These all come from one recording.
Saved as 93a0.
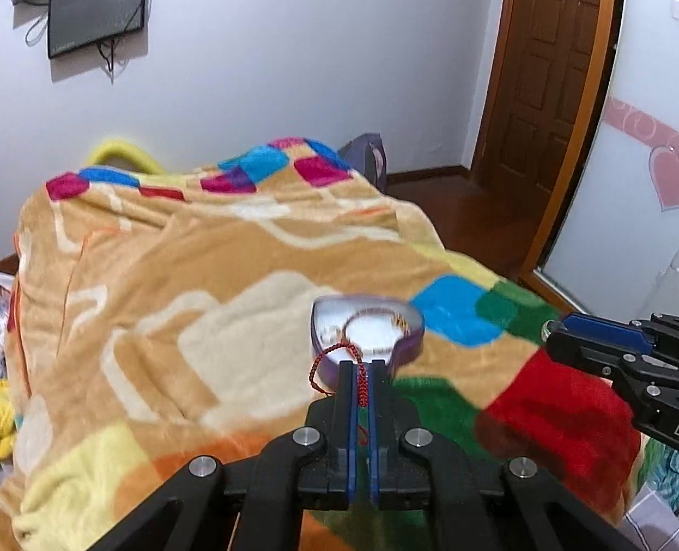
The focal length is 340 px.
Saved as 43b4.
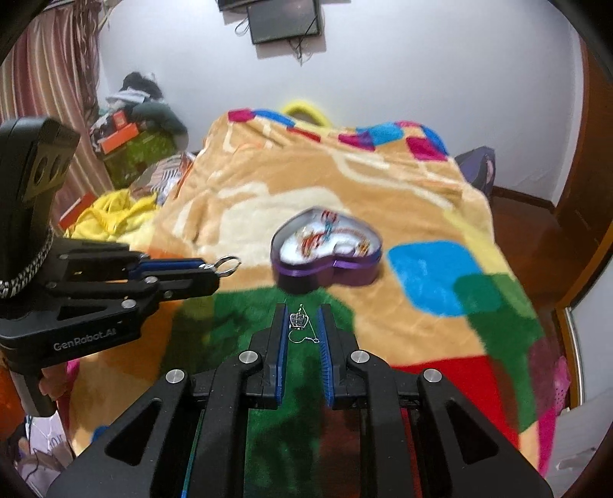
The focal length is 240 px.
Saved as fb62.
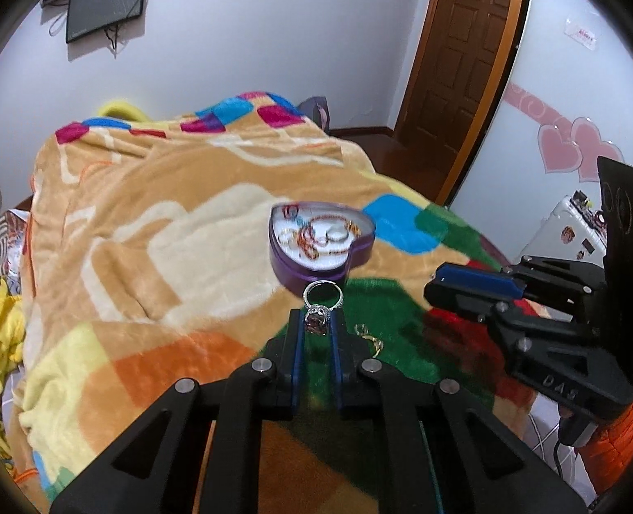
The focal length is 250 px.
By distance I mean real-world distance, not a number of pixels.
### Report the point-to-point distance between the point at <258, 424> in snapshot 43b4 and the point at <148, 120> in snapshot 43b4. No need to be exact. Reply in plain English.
Measured point to point, the point at <258, 424> in snapshot 43b4 and the point at <148, 120> in snapshot 43b4 are 72 in apart.

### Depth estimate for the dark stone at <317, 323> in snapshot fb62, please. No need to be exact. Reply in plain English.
The camera is separated from the dark stone at <317, 323> in snapshot fb62 by 5 in.

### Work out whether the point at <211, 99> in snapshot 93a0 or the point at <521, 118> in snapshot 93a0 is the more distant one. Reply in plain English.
Comparing the point at <521, 118> in snapshot 93a0 and the point at <211, 99> in snapshot 93a0, the more distant object is the point at <521, 118> in snapshot 93a0.

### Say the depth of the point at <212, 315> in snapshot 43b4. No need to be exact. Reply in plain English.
Looking through the camera, the point at <212, 315> in snapshot 43b4 is about 8 in away.

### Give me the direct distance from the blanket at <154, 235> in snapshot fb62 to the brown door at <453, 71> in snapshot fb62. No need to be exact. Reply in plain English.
The estimated distance from the brown door at <453, 71> in snapshot fb62 to the blanket at <154, 235> in snapshot fb62 is 80 in.

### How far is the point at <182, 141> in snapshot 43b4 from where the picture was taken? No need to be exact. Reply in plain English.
From the lens, the point at <182, 141> in snapshot 43b4 is about 62 in away.

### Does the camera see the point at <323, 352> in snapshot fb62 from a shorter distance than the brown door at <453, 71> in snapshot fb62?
Yep.

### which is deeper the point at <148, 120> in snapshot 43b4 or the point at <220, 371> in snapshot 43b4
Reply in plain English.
Looking at the point at <148, 120> in snapshot 43b4 and the point at <220, 371> in snapshot 43b4, the one further back is the point at <148, 120> in snapshot 43b4.

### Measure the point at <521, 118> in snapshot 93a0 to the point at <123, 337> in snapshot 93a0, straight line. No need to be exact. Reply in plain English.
Measured in 3D, the distance from the point at <521, 118> in snapshot 93a0 to the point at <123, 337> in snapshot 93a0 is 83 in.

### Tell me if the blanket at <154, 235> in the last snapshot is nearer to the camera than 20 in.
Yep.

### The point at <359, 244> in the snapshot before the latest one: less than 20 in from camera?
Yep.

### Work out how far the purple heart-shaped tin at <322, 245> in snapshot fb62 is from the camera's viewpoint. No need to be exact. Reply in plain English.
The purple heart-shaped tin at <322, 245> in snapshot fb62 is at a depth of 9 in.

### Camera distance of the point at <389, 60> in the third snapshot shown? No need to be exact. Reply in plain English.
In camera coordinates, the point at <389, 60> in the third snapshot shown has a depth of 57 in.

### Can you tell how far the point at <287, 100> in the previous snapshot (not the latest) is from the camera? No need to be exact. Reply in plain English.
The range from the camera to the point at <287, 100> in the previous snapshot (not the latest) is 48 in.

